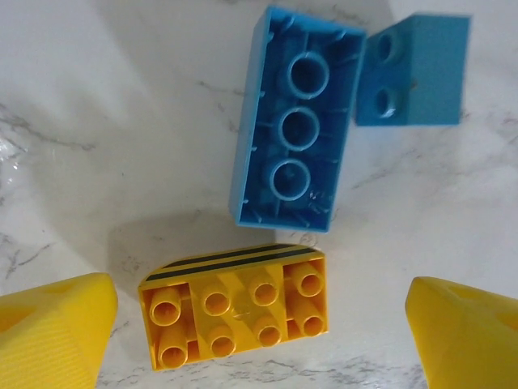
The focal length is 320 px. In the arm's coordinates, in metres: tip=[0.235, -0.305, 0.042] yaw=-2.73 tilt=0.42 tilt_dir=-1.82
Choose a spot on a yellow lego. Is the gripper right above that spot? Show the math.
Yellow lego: pixel (220, 304)
Spot straight below the gripper: (251, 274)
Error right in the image ~ -0.012 m
Error up in the image ~ -0.007 m
Image right, in the arm's axes = (cos(yaw), sin(yaw)) = (cos(-2.73), sin(-2.73)) = (-0.916, -0.400)
Image up, in the arm's axes = (-sin(yaw), cos(yaw)) = (0.400, -0.916)
Move = error right * image right + error up * image up = -0.012 * (-0.916, -0.400) + (-0.007) * (0.400, -0.916) = (0.008, 0.011) m
New position = tip + move = (0.235, -0.305) + (0.008, 0.011) = (0.243, -0.294) m
Distance to move = sqrt(0.008**2 + 0.011**2) = 0.014 m
Lined up (within 0.02 m)? 0.014 < 0.02, so yes
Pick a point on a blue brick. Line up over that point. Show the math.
Blue brick: pixel (304, 64)
Spot straight below the gripper: (251, 274)
Error right in the image ~ 0.015 m
Error up in the image ~ 0.068 m
Image right, in the arm's axes = (cos(yaw), sin(yaw)) = (cos(-2.73), sin(-2.73)) = (-0.916, -0.400)
Image up, in the arm's axes = (-sin(yaw), cos(yaw)) = (0.400, -0.916)
Move = error right * image right + error up * image up = 0.015 * (-0.916, -0.400) + 0.068 * (0.400, -0.916) = (0.013, -0.068) m
New position = tip + move = (0.235, -0.305) + (0.013, -0.068) = (0.248, -0.373) m
Distance to move = sqrt(0.013**2 + (-0.068)**2) = 0.069 m
Already lined up (within 0.02 m)? 0.069 >= 0.02, so no
